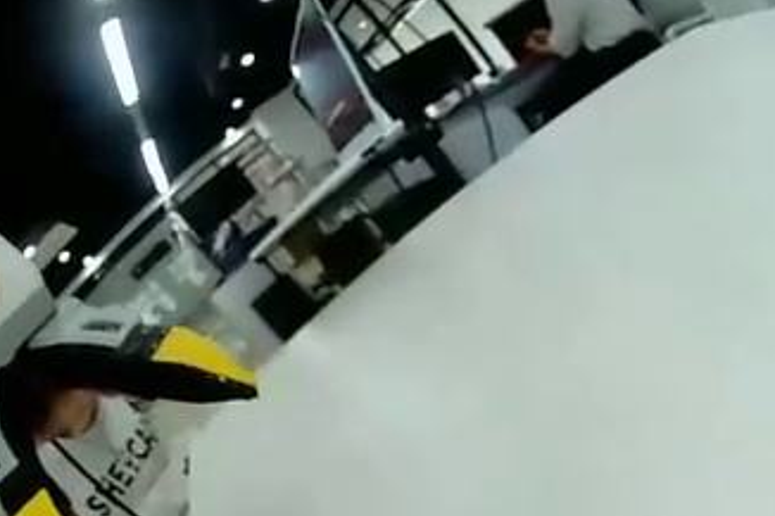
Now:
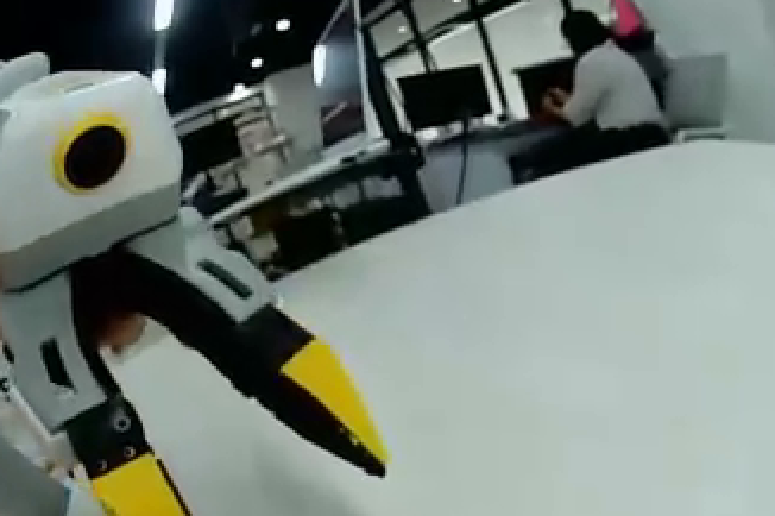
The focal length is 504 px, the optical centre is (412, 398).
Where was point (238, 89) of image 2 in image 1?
[230, 133]
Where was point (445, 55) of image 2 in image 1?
[413, 34]
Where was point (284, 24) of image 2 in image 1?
[248, 59]
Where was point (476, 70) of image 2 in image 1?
[449, 37]
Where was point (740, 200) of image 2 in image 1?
[772, 69]
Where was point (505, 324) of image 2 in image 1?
[609, 262]
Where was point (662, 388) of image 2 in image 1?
out of view
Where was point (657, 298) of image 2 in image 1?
[752, 188]
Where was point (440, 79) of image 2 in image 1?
[417, 59]
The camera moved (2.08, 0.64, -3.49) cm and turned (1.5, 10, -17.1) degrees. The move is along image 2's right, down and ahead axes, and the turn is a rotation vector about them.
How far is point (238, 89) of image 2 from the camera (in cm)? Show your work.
Match in image 1: (230, 133)
Lens distortion: too large to triangulate
Depth by eye ≈ 394.8 cm
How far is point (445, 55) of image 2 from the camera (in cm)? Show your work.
Match in image 1: (413, 34)
Lens distortion: too large to triangulate
Depth by eye ≈ 358.7 cm
